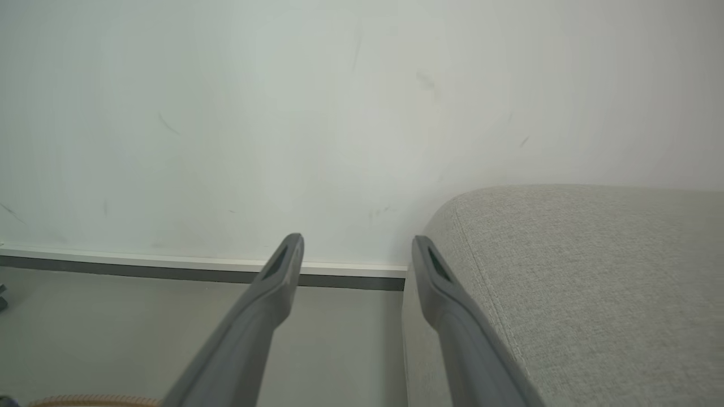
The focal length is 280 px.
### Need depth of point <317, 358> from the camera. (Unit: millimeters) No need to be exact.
503 mm

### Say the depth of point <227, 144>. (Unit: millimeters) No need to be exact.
466 mm

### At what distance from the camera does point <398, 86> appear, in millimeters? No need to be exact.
401 mm

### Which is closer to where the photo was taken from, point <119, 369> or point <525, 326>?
point <525, 326>

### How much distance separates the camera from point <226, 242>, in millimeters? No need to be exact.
592 mm

